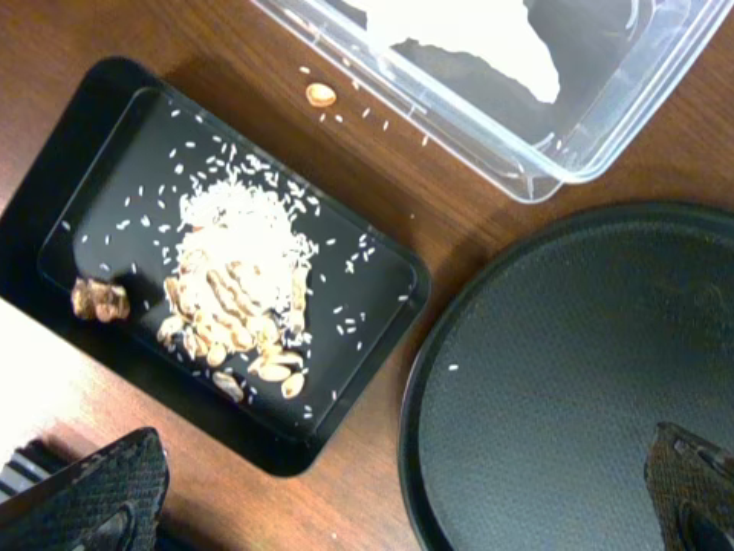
Give me the depth of the surface at (551, 430). (in cm) Roughly is fine. Leave out the unit.
37

I want to know how far the surface at (551, 430) is from the surface at (289, 189). (in cm) Roughly is fine. Leave out the unit.
27

Depth to the surface at (77, 381), please. (in cm) Roughly is fine. Leave out the unit.
41

Estimate the distance from the camera to the surface at (289, 189). (in cm) Roughly is fine. Leave out the unit.
38

What's the distance between the surface at (75, 28) and the surface at (77, 381) in cm? Roughly is fine. Leave out the unit.
27

So how far away from us is the surface at (395, 262) in this picture in cm? Roughly is fine. Leave out the unit.
37

